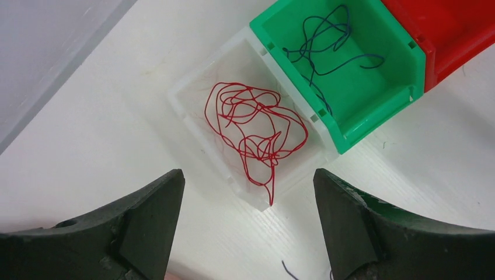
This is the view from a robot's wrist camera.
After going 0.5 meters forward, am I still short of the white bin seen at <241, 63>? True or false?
False.
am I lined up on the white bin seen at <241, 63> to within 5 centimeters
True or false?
False.
